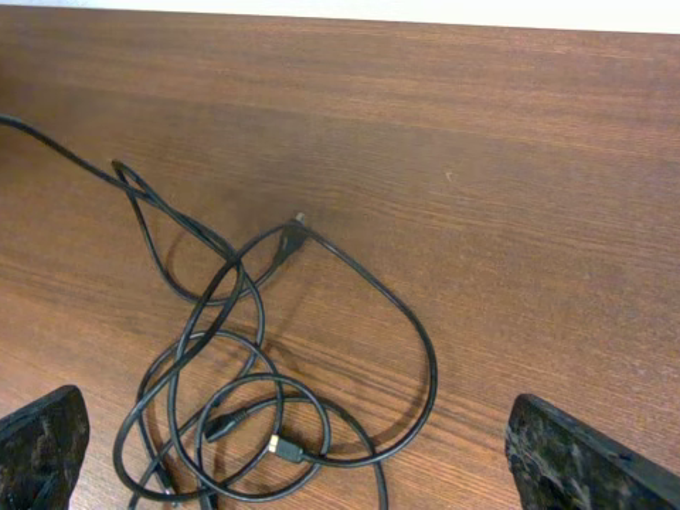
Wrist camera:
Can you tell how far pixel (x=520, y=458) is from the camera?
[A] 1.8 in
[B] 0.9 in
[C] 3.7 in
C
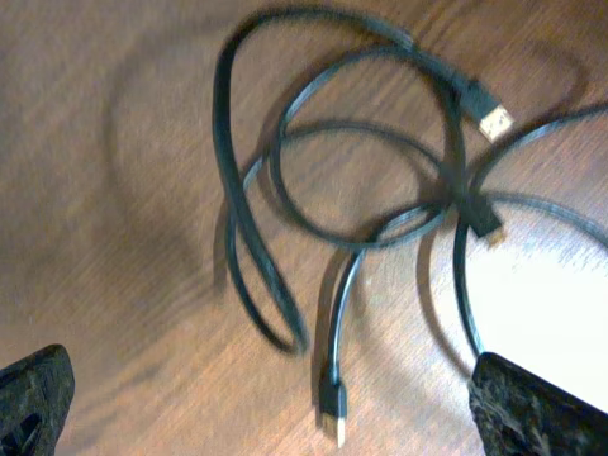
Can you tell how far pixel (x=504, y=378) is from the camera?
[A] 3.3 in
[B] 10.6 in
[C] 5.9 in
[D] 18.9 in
A
